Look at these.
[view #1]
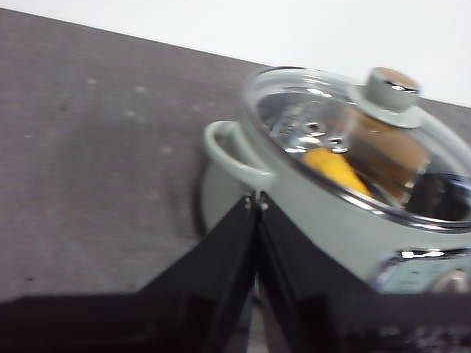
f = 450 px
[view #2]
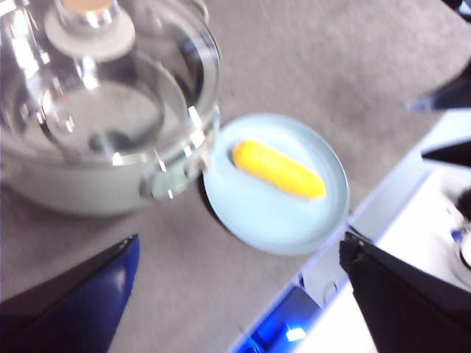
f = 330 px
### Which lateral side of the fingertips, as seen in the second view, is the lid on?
left

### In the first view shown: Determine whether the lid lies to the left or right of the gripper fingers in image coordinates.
right

